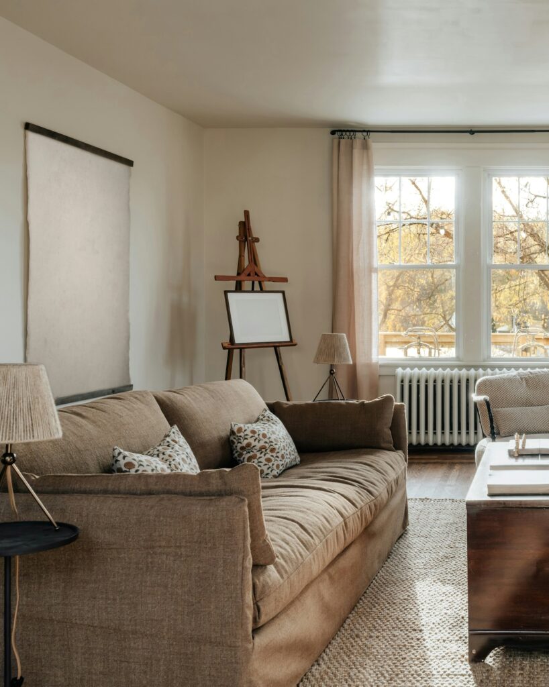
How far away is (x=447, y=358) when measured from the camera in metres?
6.72

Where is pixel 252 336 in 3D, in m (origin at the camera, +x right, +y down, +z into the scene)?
(-0.17, -0.05, 6.05)

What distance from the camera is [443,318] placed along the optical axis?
6.75 m

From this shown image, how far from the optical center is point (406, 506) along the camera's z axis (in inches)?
166

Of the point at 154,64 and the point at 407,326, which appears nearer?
the point at 154,64

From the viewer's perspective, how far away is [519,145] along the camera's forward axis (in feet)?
21.5

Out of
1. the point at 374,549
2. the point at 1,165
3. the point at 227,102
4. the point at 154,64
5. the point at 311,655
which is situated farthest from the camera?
the point at 227,102

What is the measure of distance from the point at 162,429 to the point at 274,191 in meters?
3.88

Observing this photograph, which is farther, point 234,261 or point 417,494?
point 234,261

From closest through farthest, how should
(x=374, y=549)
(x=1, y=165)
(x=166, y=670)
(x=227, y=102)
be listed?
(x=166, y=670) → (x=374, y=549) → (x=1, y=165) → (x=227, y=102)

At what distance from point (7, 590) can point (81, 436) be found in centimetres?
83

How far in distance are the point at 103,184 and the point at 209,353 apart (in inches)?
84.4

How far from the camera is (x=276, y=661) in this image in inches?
85.3

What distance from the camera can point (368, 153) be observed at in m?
6.50

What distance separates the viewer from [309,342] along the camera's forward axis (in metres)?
6.68

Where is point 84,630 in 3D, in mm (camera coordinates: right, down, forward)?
(-500, 753, 2043)

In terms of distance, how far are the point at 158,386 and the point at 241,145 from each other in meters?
2.23

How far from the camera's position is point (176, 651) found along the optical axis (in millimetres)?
1983

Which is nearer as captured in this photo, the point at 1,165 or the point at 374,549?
the point at 374,549

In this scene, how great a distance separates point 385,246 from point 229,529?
5.09 m

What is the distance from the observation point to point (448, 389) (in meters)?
6.52

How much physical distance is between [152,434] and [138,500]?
40.3 inches

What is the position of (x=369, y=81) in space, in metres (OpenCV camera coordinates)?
(0.63, -1.75, 5.19)
